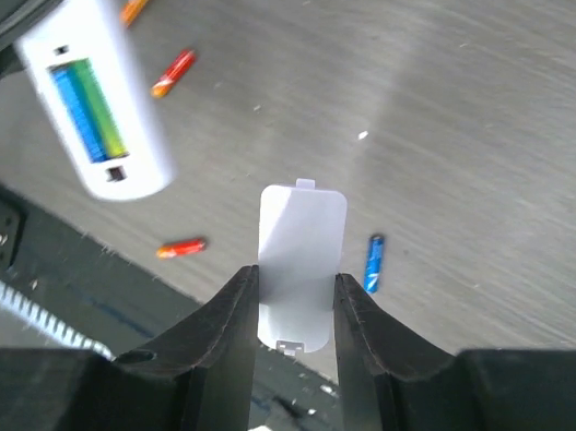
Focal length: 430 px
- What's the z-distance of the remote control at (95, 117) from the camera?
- Looks like 19.3 cm.
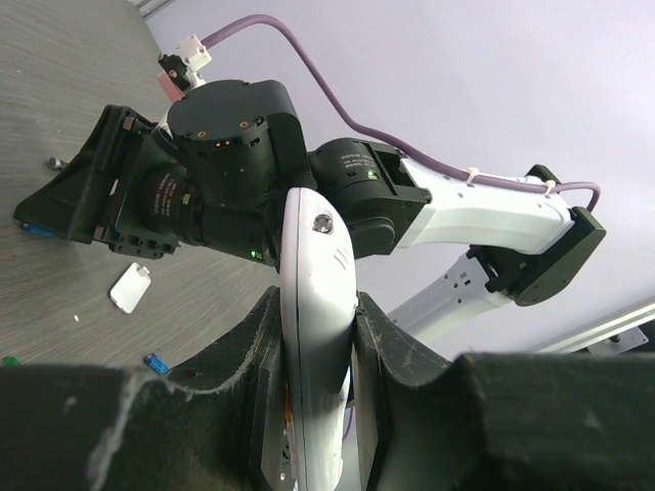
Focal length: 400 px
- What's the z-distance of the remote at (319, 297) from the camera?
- Looks like 9.2 cm.
